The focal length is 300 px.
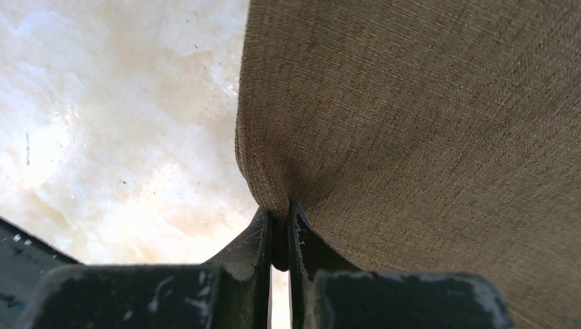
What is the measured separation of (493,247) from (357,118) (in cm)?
10.3

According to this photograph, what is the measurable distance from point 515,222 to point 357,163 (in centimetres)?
8.5

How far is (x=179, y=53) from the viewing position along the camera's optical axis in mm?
119

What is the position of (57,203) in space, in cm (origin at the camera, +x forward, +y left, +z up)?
(16.4, 13.1, -2.1)

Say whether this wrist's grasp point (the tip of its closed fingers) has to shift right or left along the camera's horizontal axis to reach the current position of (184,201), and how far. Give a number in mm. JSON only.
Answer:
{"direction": "left", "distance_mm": 52}

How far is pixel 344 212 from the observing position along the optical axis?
14.9cm

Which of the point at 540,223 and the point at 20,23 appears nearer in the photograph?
the point at 20,23

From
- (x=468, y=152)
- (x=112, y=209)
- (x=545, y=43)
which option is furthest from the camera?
(x=112, y=209)

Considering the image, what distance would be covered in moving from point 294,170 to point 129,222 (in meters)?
0.10

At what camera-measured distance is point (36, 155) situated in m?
0.15

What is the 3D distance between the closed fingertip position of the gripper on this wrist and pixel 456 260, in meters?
0.10

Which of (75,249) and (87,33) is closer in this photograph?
(87,33)

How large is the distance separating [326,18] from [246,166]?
0.07 metres

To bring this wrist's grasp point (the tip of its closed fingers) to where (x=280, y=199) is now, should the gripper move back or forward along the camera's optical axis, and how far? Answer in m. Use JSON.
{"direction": "back", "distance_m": 0.021}

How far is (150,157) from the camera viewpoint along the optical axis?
5.70 inches

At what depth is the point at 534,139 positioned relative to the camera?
12.2cm

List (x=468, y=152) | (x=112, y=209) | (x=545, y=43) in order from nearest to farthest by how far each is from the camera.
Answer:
(x=545, y=43), (x=468, y=152), (x=112, y=209)

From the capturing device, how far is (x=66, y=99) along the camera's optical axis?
13.3 centimetres

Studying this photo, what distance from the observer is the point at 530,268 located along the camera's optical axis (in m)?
0.15

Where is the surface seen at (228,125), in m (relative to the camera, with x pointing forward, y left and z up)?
(0.133, 0.028, 0.018)

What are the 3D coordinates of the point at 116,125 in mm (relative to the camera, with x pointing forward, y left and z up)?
(137, 82, 19)

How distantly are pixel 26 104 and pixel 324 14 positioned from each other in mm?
140

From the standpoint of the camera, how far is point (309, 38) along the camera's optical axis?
111 mm

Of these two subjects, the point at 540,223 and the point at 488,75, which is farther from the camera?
the point at 540,223

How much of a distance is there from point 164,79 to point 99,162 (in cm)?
6.0

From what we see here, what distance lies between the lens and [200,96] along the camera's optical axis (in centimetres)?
12.8

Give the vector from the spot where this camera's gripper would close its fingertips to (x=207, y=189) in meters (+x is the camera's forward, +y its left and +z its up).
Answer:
(0.002, 0.038, 0.009)
